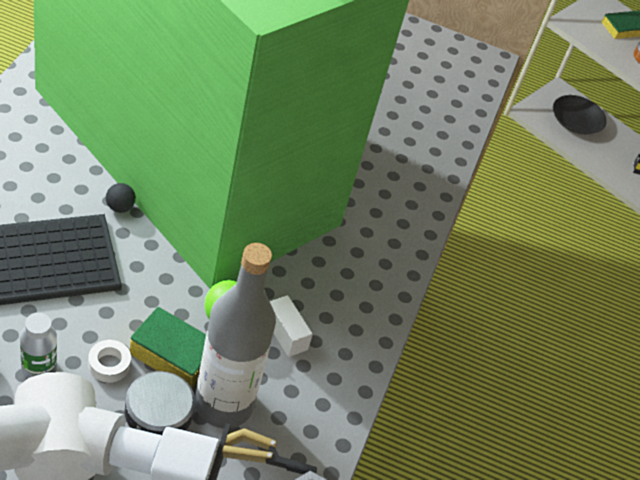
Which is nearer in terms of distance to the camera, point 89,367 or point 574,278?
point 89,367

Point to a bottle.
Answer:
(237, 345)

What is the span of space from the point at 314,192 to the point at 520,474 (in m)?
1.028

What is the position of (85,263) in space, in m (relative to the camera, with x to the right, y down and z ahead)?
(-0.317, 0.032, 1.464)

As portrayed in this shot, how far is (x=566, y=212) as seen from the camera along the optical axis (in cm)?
277.9

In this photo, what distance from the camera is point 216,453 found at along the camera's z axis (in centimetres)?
121.3

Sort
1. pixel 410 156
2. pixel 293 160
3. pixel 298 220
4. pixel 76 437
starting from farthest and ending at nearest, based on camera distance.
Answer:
pixel 410 156 → pixel 298 220 → pixel 293 160 → pixel 76 437

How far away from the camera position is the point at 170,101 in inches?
53.74

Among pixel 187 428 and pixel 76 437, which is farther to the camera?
pixel 187 428

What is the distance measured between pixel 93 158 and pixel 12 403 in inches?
17.05

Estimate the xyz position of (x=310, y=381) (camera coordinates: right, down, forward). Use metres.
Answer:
(-0.013, 0.187, 1.428)

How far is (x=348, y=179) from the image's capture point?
1530 mm

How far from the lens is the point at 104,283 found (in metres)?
1.452

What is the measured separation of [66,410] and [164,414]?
147 mm

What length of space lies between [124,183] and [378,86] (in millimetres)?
399

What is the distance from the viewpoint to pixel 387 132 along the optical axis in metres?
1.771

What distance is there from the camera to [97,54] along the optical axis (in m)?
1.470

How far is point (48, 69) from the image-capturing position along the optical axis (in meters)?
1.616
